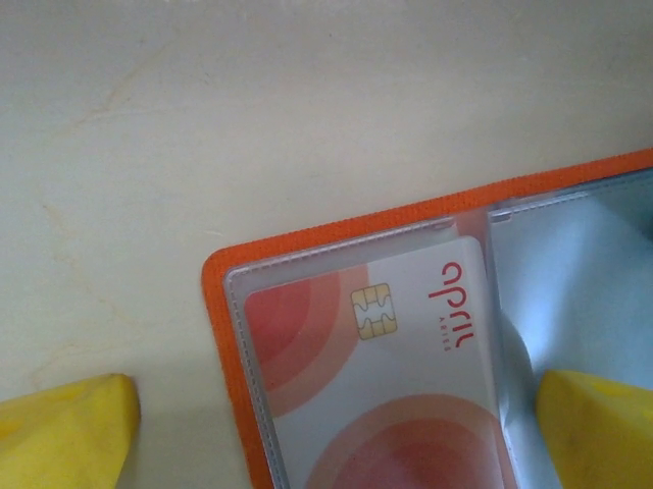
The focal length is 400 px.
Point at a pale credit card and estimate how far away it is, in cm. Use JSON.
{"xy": [372, 350], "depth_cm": 9.6}
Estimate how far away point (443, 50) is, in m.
0.095
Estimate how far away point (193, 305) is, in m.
0.094
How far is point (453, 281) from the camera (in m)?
0.096
